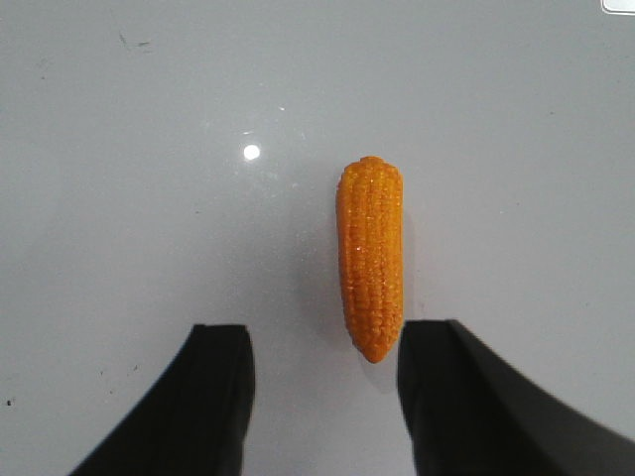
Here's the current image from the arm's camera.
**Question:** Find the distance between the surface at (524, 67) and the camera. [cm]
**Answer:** 40.1

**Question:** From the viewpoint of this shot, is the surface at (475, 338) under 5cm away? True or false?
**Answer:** False

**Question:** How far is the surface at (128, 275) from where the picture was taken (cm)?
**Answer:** 36.1

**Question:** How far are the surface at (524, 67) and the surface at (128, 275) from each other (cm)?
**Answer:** 35.1

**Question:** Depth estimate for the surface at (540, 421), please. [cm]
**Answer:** 7.2

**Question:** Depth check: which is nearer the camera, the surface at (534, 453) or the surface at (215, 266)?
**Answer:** surface at (534, 453)

